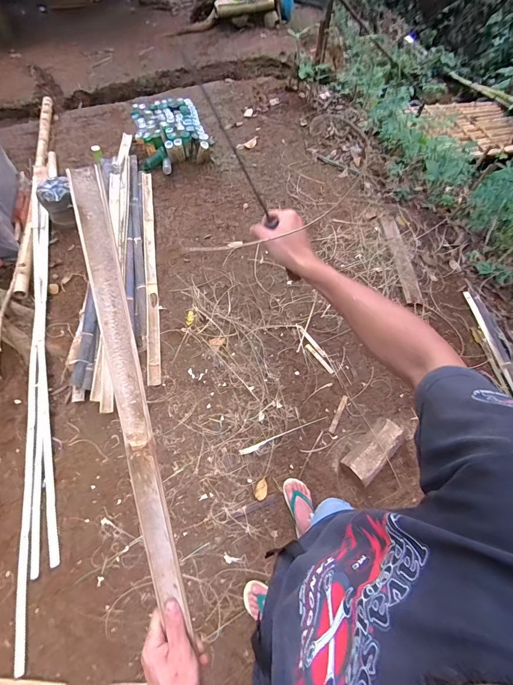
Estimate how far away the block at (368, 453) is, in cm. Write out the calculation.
Edge pixels: (396, 424), (353, 475)
Physical size ~ 28.6 cm
Apparent size = sqrt((396 - 353)**2 + (475 - 424)**2) = 67 px
Focal length ~ 330 px
Depth = focal length * physical size / apparent size = 330 * 28.6 / 67 = 140.9 cm
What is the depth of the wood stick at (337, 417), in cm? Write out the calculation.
Edge pixels: (346, 395), (330, 433)
Physical size ~ 20.1 cm
Apparent size = sqrt((346 - 330)**2 + (433 - 395)**2) = 41 px
Depth = focal length * physical size / apparent size = 330 * 20.1 / 41 = 161.8 cm
